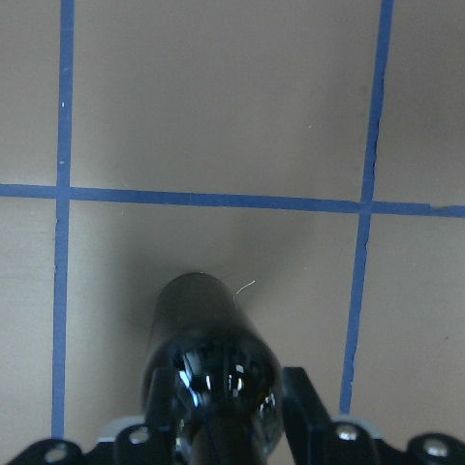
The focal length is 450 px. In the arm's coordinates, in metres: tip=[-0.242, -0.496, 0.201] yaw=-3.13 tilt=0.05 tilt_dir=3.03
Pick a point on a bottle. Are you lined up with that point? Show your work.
Bottle: at (206, 359)
Going straight down, the gripper lands at: (219, 361)
Gap right in the picture: about -0.005 m
Gap up in the picture: about 0.000 m
Picture right, in the arm's axes = (cos(yaw), sin(yaw)) = (cos(-3.13), sin(-3.13)) = (-1.000, -0.012)
Picture up, in the arm's axes = (-sin(yaw), cos(yaw)) = (0.012, -1.000)
Move = gap right * picture right + gap up * picture up = -0.005 * (-1.000, -0.012) + 0.000 * (0.012, -1.000) = (0.005, 0.000) m
Goal = tip + move = (-0.242, -0.496) + (0.005, 0.000) = (-0.237, -0.496) m
Length of the move = sqrt(0.005^2 + 0.000^2) = 0.005 m
Lined up (within 0.02 m)? 0.005 < 0.02, so yes
